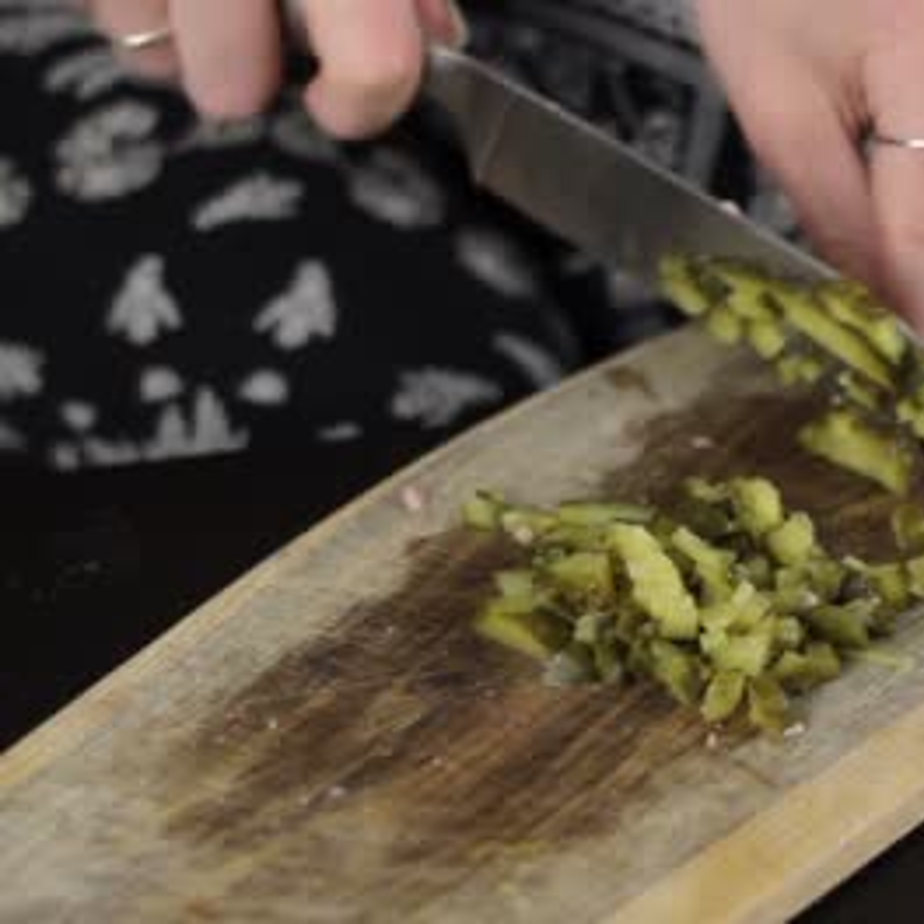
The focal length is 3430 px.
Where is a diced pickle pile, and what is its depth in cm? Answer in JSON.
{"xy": [705, 593], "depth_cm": 64.0}
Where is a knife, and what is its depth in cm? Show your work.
Location: (593, 180)
Edge pixels: (425, 89), (827, 278)
Size in the image = √((827 - 425)² + (278 - 89)²) = 444 px
Physical size ≈ 9.4 cm
Depth = focal length · physical size / size in the image = 3430 · 9.4 / 444 = 72.6 cm
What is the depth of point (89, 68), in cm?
78.0
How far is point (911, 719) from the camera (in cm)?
62.4
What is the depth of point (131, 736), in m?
0.629
